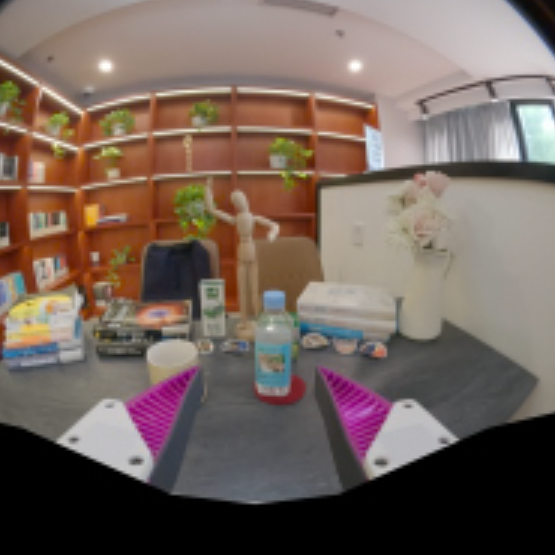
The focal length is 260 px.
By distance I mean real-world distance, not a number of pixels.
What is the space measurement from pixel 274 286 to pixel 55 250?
229.0 centimetres

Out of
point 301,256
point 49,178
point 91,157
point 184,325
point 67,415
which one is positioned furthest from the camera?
point 91,157

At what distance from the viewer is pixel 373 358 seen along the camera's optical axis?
1.586 feet

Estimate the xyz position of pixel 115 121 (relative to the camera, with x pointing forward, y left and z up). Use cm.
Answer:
(183.9, 155.2, 151.6)

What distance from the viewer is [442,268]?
0.490 meters

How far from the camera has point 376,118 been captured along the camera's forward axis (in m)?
2.368

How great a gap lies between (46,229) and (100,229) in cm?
70.4

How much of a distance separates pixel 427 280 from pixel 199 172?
2226mm

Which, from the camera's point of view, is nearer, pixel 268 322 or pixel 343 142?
pixel 268 322

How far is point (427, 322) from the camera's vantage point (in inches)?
20.25

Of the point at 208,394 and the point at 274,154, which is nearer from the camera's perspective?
the point at 208,394

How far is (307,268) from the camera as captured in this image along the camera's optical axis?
126.3cm

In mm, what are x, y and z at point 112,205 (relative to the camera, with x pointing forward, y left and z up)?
(2242, 1692, 734)

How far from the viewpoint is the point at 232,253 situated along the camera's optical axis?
2.546m

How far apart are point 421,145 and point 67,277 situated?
418.6cm

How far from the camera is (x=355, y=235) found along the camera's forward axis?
1.105m

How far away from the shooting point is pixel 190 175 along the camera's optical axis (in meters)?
2.216
